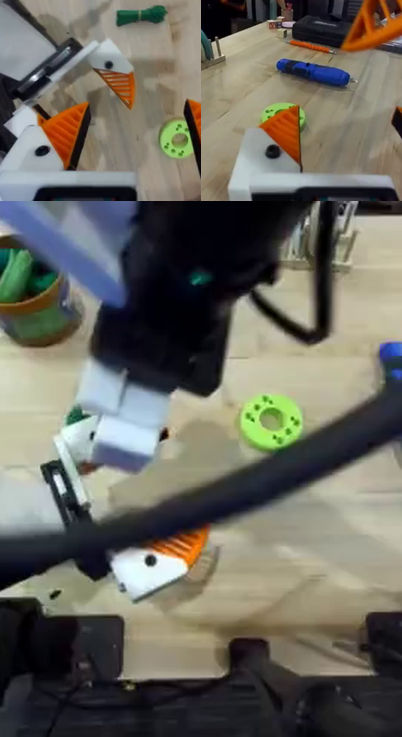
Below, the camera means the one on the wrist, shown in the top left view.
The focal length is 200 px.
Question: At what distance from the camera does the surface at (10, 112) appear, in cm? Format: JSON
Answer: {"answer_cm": 146.3}

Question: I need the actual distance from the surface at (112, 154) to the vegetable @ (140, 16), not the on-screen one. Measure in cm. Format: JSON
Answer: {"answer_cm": 30.7}

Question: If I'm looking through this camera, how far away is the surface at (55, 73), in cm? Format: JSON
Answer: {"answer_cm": 25.0}

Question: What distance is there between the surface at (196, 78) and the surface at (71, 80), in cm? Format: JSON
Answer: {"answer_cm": 27.5}

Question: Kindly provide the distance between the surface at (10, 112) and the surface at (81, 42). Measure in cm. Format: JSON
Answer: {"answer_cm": 118.5}

